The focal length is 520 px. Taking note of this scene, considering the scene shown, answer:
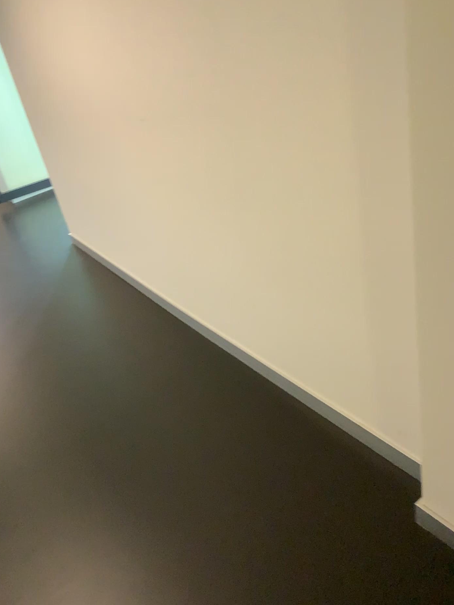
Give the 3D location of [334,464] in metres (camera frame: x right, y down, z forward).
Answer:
(0.36, 0.55, 1.77)

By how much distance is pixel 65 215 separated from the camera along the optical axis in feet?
13.6

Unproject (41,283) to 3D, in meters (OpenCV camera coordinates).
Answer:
(-1.31, -0.13, 3.68)

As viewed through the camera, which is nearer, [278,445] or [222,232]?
[278,445]

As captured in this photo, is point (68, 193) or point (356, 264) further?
point (68, 193)

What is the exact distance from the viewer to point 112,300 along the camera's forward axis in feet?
10.6

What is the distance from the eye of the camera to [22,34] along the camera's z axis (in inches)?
123

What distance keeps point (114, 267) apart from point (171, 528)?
221 centimetres

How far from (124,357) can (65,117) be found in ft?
4.90

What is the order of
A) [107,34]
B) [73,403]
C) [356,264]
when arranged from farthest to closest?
[73,403]
[107,34]
[356,264]

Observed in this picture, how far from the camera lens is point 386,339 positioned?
1499 mm

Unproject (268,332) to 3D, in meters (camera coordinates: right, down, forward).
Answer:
(0.17, 0.12, 2.07)

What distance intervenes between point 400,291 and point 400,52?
1.90ft

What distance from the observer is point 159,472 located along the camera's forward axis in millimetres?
1910

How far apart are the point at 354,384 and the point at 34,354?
1847mm

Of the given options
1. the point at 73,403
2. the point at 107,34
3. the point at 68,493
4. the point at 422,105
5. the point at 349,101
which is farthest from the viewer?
the point at 73,403

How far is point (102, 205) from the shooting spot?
3.15 metres

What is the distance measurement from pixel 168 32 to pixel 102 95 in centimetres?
80

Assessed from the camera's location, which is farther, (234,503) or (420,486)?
(234,503)

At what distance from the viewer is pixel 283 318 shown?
1.93 metres

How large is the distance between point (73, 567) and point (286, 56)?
63.7 inches

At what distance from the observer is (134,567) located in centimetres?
158

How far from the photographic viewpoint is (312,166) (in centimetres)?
144
